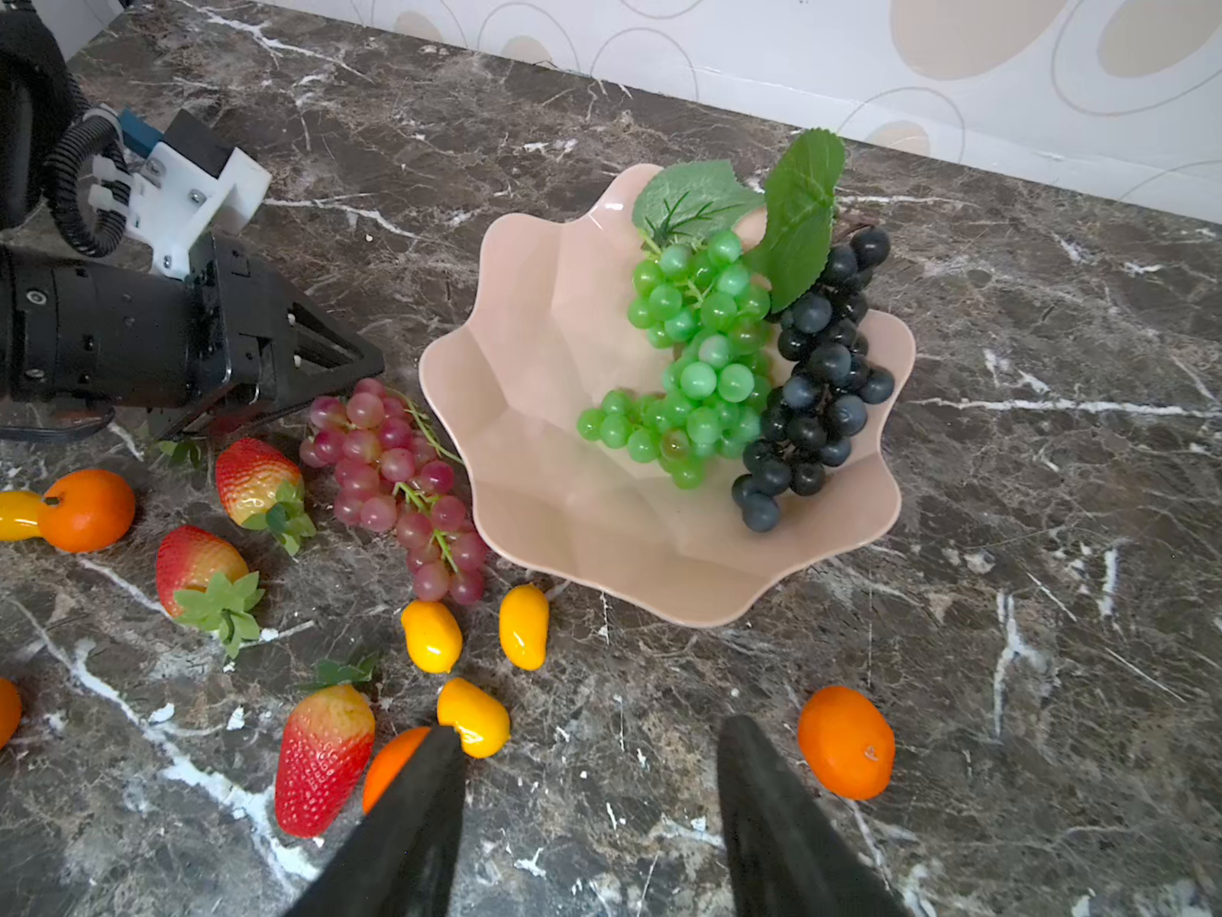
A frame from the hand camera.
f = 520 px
Query: Find a tangerine and give the pixel.
Result: 846,742
Query: Find the red grapes. Give the pixel, then the depth in centimeters.
Result: 392,468, 27.9 centimeters
Query: Does this frame include the fruit bowl? Return a boolean.
Result: true
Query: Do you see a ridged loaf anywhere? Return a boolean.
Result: false
Query: Is a strawberry in the frame? Return a boolean.
Result: true
